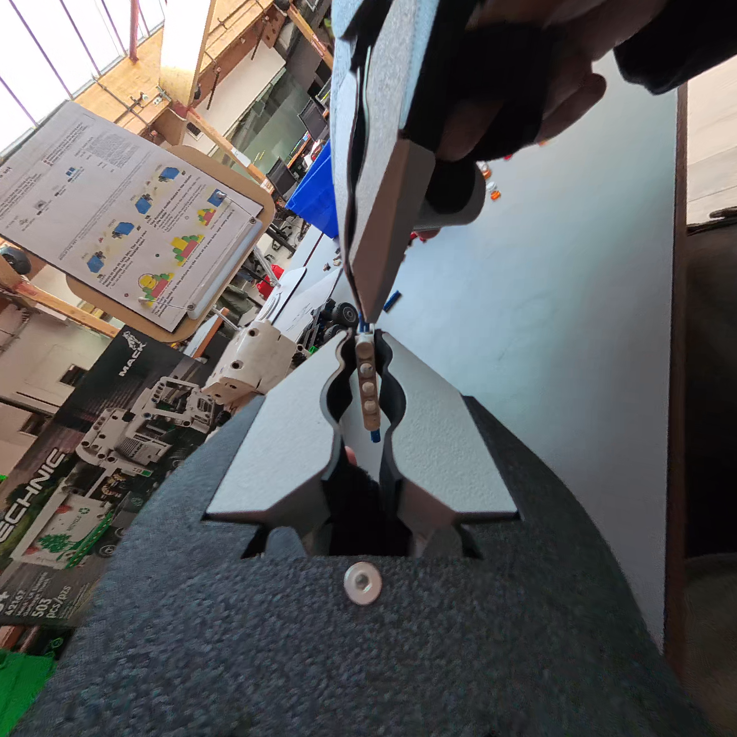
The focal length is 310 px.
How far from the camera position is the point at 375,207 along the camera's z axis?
0.361 ft

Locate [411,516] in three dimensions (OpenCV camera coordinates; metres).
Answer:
(0.010, 0.034, 0.072)

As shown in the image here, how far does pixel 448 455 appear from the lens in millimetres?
77

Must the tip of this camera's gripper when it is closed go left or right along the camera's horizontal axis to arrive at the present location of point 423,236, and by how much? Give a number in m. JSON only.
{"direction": "right", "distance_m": 0.054}

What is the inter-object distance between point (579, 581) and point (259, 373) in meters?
0.224

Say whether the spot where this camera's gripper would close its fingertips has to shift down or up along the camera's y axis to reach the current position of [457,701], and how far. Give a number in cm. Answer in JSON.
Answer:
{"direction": "down", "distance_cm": 5.6}

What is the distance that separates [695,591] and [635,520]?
0.537 feet

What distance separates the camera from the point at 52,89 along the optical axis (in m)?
4.590

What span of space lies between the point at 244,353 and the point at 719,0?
0.281m

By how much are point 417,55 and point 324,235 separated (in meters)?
0.648

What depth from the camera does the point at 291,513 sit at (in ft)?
0.214

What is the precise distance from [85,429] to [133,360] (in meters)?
0.105

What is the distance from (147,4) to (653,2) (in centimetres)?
819.7

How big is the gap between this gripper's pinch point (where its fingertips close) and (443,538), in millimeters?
106

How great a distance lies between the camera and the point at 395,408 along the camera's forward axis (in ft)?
0.333

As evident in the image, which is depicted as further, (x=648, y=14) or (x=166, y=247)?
(x=166, y=247)

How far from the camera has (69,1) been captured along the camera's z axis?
4280 mm

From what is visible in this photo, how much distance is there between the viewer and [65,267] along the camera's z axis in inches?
20.69

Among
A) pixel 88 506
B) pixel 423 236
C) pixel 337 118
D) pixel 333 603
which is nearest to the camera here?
pixel 333 603

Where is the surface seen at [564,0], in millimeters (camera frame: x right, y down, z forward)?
(61, -114, 96)

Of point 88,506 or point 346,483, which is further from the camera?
point 88,506

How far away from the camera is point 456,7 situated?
8.1 cm

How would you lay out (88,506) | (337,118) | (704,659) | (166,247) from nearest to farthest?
(337,118) < (704,659) < (88,506) < (166,247)

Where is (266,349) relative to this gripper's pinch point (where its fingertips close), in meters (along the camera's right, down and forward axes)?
(-0.082, -0.001, 0.096)

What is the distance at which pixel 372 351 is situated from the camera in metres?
0.123

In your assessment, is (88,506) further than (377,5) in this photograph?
Yes

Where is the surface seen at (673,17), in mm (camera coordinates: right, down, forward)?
(115, -133, 117)
